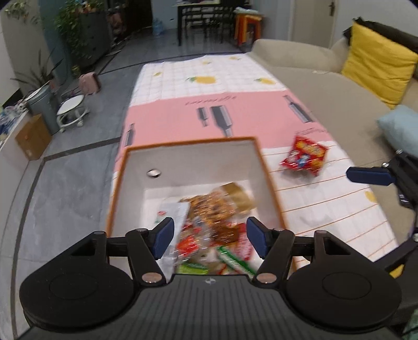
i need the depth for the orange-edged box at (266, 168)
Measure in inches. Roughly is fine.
10 in.
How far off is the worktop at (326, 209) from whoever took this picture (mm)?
340 mm.
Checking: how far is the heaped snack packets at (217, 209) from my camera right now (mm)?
317 mm.
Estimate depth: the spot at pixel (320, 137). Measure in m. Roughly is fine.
0.47 m.
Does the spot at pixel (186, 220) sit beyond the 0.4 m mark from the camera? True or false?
False.
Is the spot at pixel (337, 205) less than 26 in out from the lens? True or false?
True.
